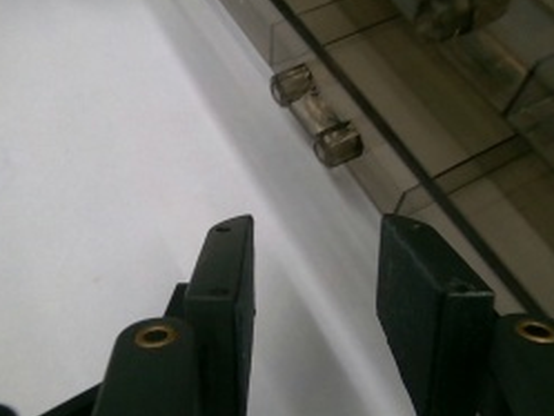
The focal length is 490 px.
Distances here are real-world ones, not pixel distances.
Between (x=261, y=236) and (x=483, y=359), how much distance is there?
0.275 feet

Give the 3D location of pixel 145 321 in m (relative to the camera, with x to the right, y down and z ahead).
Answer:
(-0.018, 0.016, 0.067)

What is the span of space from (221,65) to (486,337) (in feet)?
0.456

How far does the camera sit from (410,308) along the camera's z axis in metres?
0.077

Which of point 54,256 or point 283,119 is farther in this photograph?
point 283,119

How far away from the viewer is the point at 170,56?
0.179m

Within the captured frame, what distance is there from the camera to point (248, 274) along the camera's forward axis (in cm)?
8.0

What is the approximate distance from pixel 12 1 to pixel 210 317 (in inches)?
7.25

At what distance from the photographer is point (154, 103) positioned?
16.8cm

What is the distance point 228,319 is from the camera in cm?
6.7

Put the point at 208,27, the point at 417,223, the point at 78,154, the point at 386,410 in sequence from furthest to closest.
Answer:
the point at 208,27 → the point at 78,154 → the point at 386,410 → the point at 417,223

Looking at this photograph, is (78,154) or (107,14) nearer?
(78,154)

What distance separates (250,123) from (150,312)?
70 millimetres

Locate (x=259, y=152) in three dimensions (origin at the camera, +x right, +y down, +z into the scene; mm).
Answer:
(-6, -18, 159)

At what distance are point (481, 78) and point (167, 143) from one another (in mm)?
96

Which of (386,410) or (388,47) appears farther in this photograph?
(388,47)

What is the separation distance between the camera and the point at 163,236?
0.470 feet

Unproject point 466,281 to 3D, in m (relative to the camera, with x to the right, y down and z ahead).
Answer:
(0.027, 0.011, 0.070)

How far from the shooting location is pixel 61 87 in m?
0.171

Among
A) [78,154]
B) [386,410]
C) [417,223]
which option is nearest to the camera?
[417,223]

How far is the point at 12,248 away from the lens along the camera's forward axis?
0.462 ft

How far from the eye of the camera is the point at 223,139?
161mm

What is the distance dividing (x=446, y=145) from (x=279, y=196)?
55 mm
